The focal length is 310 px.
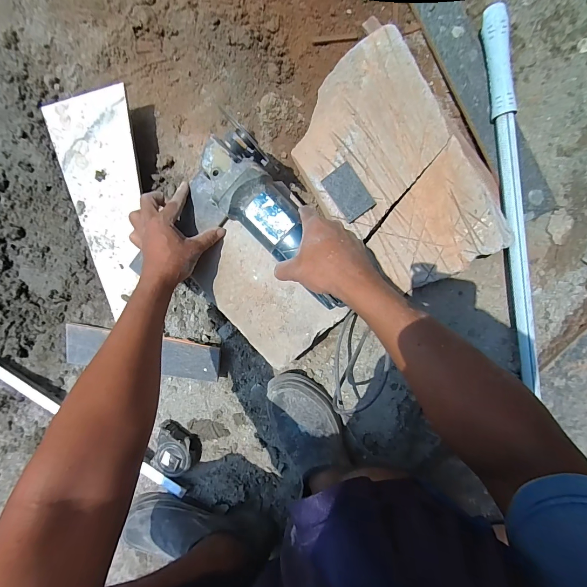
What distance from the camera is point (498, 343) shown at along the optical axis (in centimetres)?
51.1

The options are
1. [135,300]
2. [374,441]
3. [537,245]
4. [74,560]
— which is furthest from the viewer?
[374,441]

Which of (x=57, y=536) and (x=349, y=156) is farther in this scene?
(x=349, y=156)

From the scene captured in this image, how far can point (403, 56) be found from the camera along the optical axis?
0.42m

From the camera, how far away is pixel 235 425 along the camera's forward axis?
57.4 centimetres

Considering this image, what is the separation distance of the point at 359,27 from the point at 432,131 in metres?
0.23

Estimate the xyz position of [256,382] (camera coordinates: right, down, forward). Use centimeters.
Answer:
(-6.6, 15.9, 56.3)

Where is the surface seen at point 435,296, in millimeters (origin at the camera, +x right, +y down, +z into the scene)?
(238, 5, 525)

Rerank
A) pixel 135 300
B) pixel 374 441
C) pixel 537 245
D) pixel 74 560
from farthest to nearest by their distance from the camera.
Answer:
1. pixel 374 441
2. pixel 537 245
3. pixel 135 300
4. pixel 74 560

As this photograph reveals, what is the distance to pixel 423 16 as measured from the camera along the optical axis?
1.569 feet

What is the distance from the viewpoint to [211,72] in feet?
1.72

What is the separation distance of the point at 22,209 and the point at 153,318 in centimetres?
43.0

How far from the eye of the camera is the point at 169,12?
20.49 inches

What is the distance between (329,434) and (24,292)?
610 millimetres

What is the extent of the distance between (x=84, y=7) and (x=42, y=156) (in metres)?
0.25

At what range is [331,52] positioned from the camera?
50.0 cm

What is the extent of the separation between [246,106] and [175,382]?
0.49 metres

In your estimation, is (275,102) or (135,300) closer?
(135,300)

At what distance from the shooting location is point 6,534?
216mm

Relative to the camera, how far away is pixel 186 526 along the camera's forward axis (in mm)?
524

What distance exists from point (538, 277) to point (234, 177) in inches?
19.26

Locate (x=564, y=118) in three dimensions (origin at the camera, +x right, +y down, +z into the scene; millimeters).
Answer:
(400, -258, 464)

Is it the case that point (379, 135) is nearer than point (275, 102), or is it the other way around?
point (379, 135)
